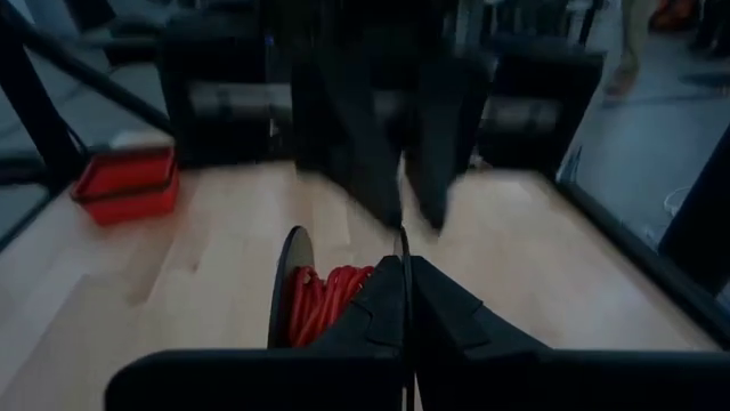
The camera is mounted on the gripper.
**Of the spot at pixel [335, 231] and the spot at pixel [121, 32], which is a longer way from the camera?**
spot at pixel [121, 32]

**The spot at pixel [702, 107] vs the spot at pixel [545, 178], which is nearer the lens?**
spot at pixel [545, 178]

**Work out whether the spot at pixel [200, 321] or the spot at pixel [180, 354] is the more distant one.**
spot at pixel [200, 321]

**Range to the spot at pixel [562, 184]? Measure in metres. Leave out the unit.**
0.517

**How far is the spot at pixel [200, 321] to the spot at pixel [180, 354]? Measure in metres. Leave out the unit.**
0.365

